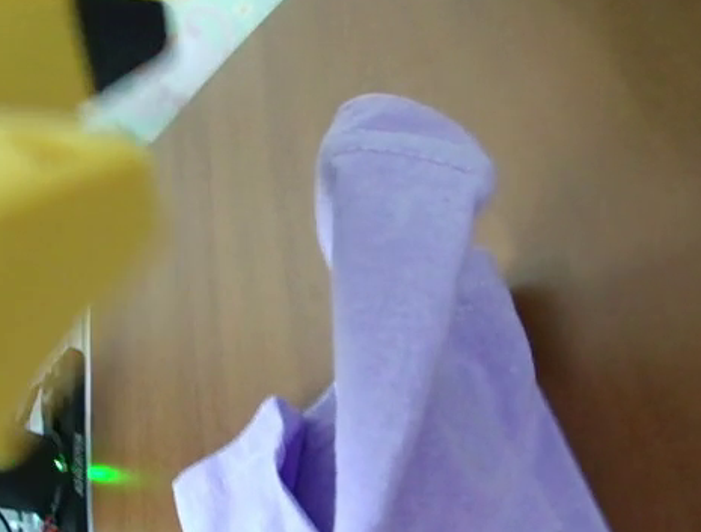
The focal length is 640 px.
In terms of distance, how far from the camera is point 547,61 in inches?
9.05

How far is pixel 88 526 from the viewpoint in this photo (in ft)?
1.223

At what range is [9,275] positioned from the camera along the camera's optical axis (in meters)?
0.052

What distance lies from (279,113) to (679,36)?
0.226 meters

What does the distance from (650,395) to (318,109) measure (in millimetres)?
226

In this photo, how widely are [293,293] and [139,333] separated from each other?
0.491ft

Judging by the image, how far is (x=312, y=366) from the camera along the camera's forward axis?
0.269 metres

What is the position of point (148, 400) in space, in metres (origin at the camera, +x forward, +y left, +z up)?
(0.360, 0.121, -0.079)

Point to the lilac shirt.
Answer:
(424, 389)

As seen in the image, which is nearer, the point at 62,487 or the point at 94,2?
the point at 94,2

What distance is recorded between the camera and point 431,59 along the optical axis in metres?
0.277

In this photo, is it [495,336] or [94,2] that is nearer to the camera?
[94,2]

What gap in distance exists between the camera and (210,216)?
37.0cm

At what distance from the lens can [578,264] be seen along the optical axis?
7.74 inches

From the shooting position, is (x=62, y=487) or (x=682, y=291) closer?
(x=682, y=291)

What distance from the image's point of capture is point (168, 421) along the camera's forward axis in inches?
13.29

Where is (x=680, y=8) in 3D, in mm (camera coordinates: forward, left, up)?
(192, -119, 95)

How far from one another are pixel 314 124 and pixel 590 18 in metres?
0.155
